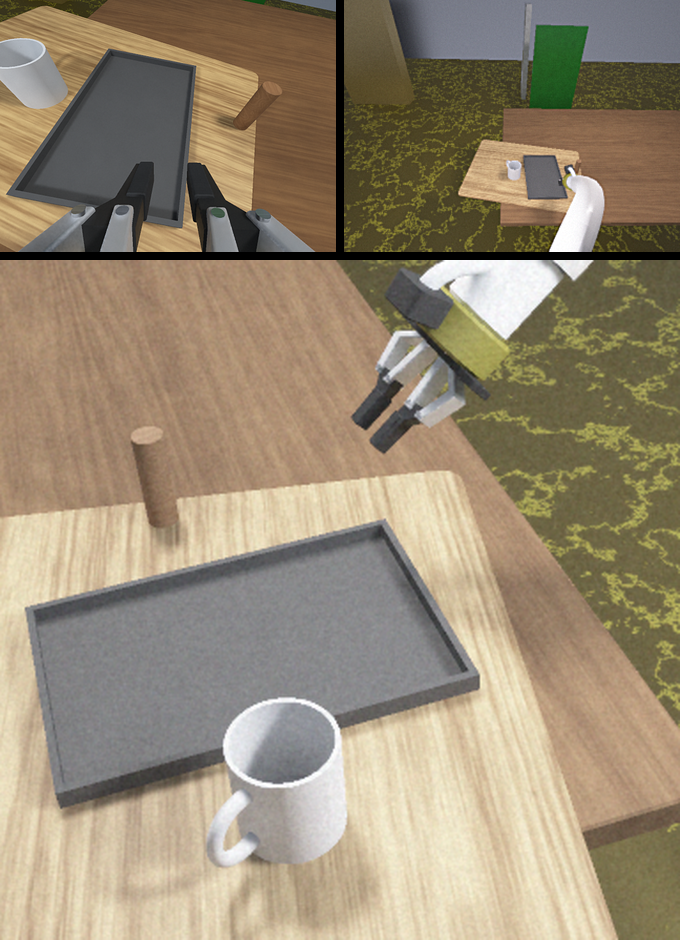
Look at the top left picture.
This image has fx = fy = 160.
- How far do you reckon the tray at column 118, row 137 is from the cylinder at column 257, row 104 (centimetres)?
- 21.0 cm.
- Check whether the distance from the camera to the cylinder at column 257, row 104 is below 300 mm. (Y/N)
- Y.
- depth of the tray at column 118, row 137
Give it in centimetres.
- 23.7 cm.
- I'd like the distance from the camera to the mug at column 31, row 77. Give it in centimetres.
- 21.0 cm.
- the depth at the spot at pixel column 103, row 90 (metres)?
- 0.287 m.
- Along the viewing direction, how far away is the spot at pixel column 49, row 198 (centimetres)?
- 17.1 cm.
